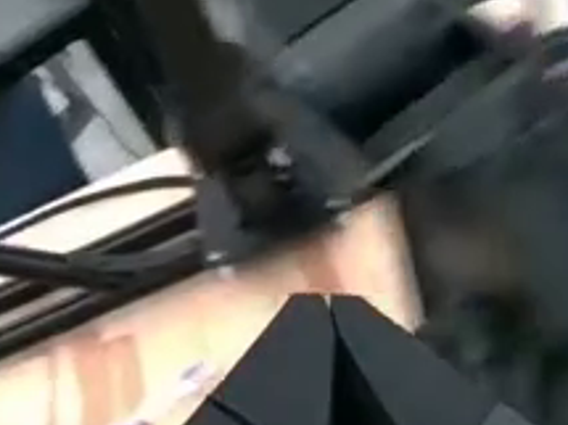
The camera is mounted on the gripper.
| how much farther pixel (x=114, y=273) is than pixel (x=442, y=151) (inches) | 18.0 |
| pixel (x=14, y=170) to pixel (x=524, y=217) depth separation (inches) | 51.0 |
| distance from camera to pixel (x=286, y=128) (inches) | 11.8 |
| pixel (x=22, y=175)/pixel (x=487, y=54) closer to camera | pixel (x=487, y=54) |
